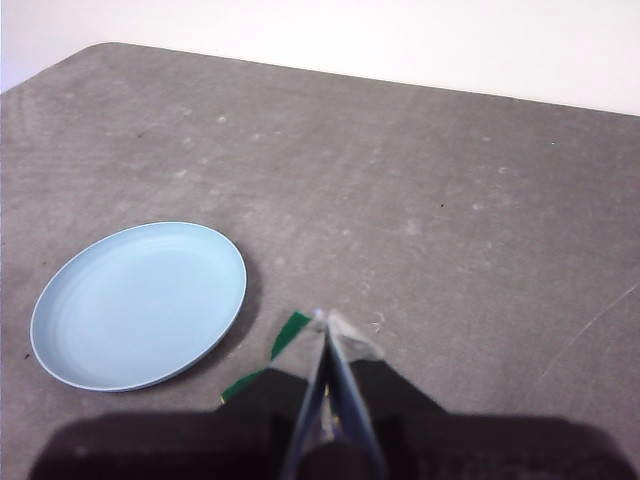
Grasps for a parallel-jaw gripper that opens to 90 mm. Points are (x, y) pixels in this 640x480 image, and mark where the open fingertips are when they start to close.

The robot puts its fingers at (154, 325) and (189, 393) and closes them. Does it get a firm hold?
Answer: Yes

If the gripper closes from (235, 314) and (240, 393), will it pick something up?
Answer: No

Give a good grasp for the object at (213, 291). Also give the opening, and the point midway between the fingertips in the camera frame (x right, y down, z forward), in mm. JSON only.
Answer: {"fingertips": [[137, 327], [147, 405]], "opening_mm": 85, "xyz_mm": [-168, 113, 409]}

